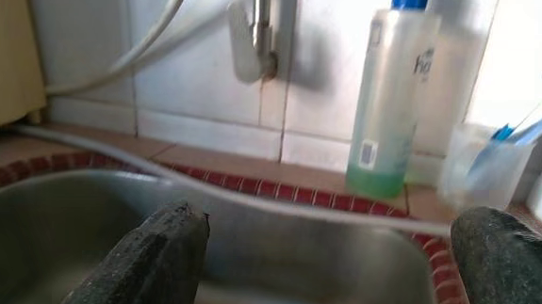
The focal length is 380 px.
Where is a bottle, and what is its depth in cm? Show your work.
Position in the image: (399, 61)
Edge pixels: (362, 80), (424, 92)
Apparent size = √((424 − 362)² + (92 − 80)²) = 63 px
Real size ≈ 5.9 cm
Distance = focal length × real size ÷ apparent size = 380 × 5.9 ÷ 63 = 35.6 cm
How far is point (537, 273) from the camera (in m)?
0.069
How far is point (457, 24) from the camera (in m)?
0.369
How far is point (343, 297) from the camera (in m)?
0.402
